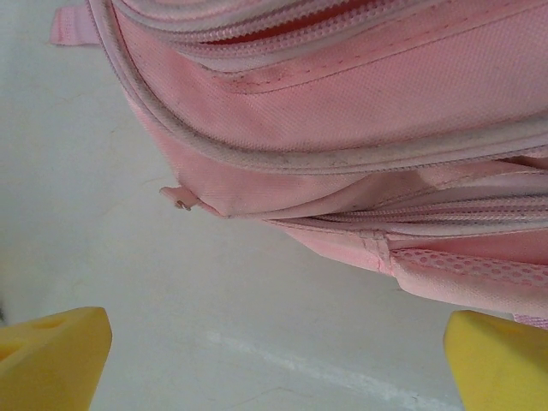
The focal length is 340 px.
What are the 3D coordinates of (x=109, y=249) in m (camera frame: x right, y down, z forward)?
(-0.114, 0.031, 0.234)

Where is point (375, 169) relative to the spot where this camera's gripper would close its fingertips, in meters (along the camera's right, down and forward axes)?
(0.027, -0.043, -0.002)

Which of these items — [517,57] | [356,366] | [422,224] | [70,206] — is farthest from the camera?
[70,206]

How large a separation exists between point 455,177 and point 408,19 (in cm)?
5.4

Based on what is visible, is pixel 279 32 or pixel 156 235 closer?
pixel 279 32

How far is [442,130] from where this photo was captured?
8.3cm

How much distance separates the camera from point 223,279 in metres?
0.204

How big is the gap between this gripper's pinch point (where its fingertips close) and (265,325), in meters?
0.108

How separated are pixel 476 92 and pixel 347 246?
7.4 cm

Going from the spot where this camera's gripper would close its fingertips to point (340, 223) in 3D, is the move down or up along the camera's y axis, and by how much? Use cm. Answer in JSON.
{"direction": "up", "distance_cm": 2.7}

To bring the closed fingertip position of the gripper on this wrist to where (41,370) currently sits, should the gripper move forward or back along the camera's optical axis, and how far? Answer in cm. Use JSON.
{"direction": "back", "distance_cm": 2.5}

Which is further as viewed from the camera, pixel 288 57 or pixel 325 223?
pixel 325 223

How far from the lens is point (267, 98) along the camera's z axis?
9.5 cm

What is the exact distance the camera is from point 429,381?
16.6 cm

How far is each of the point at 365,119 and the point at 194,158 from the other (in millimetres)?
67

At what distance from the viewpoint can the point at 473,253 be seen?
0.389 feet

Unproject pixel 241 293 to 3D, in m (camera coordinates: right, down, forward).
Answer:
(-0.019, 0.052, 0.200)

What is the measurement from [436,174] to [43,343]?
117 mm

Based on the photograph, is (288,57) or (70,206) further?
(70,206)

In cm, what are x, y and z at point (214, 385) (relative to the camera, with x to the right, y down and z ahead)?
(-3.6, 11.1, 20.6)

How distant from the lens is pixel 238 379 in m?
0.201

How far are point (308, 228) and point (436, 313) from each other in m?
0.084

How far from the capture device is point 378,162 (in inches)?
3.53

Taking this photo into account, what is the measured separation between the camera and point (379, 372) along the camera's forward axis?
0.174 m

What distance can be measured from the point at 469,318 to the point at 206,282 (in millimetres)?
154

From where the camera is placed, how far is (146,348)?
0.223m

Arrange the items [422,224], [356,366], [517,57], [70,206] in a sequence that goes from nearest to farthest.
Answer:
[517,57], [422,224], [356,366], [70,206]
